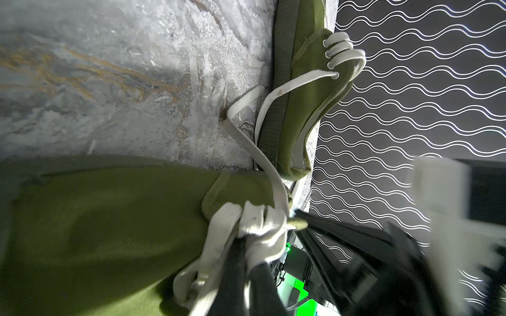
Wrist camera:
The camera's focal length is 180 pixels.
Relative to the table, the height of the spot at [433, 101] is 10 in.
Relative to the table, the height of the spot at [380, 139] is 7 in.
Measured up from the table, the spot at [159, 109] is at 0 in.
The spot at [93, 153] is 0 in above the table.
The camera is 4 in above the table.
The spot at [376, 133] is 6 in above the table.
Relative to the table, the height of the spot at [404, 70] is 7 in.
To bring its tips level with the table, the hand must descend 3 in.
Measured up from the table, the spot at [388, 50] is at 5 in.
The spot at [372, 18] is 3 in above the table.
